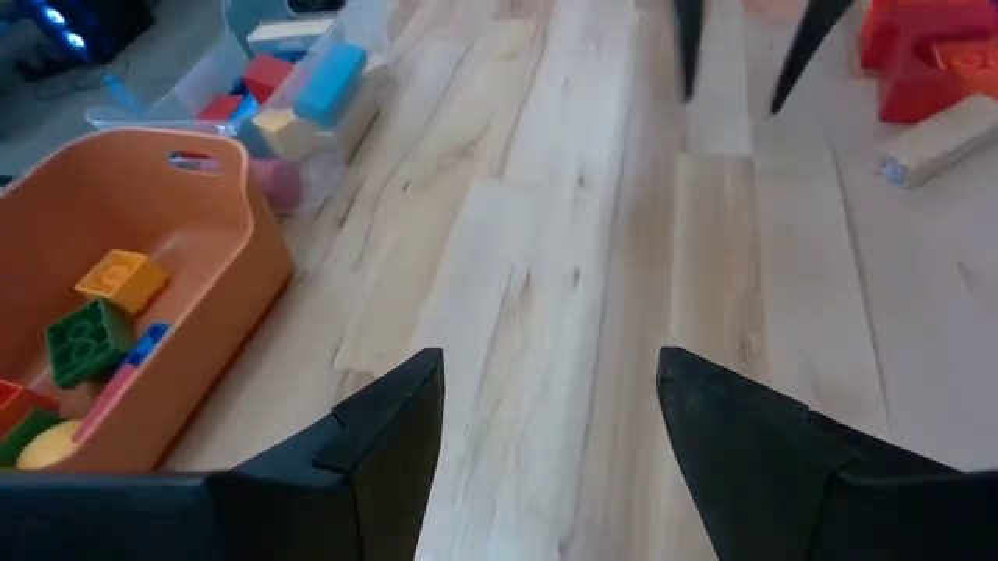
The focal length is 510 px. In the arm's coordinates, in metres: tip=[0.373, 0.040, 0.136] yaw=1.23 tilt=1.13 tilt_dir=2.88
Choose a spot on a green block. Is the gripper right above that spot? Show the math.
Green block: pixel (91, 337)
Spot straight below the gripper: (584, 548)
Offset right in the picture ≈ -0.257 m
Offset up in the picture ≈ 0.111 m
Picture right, in the arm's axes = (cos(yaw), sin(yaw)) = (cos(1.23), sin(1.23)) = (0.334, 0.942)
Picture up, in the arm's axes = (-sin(yaw), cos(yaw)) = (-0.942, 0.334)
Move = offset right * picture right + offset up * picture up = -0.257 * (0.334, 0.942) + 0.111 * (-0.942, 0.334) = (-0.190, -0.205) m
New position = tip + move = (0.373, 0.040) + (-0.190, -0.205) = (0.183, -0.165) m
Distance to move = sqrt((-0.190)^2 + (-0.205)^2) = 0.280 m
Lined up (within 0.02 m)? 0.280 >= 0.02, so no
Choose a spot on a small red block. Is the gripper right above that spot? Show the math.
Small red block: pixel (268, 70)
Spot straight below the gripper: (584, 548)
Offset right in the picture ≈ -0.190 m
Offset up in the picture ≈ 0.308 m
Picture right, in the arm's axes = (cos(yaw), sin(yaw)) = (cos(1.23), sin(1.23)) = (0.334, 0.942)
Picture up, in the arm's axes = (-sin(yaw), cos(yaw)) = (-0.942, 0.334)
Move = offset right * picture right + offset up * picture up = -0.190 * (0.334, 0.942) + 0.308 * (-0.942, 0.334) = (-0.354, -0.076) m
New position = tip + move = (0.373, 0.040) + (-0.354, -0.076) = (0.019, -0.036) m
Distance to move = sqrt((-0.354)^2 + (-0.076)^2) = 0.362 m
Lined up (within 0.02 m)? 0.362 >= 0.02, so no
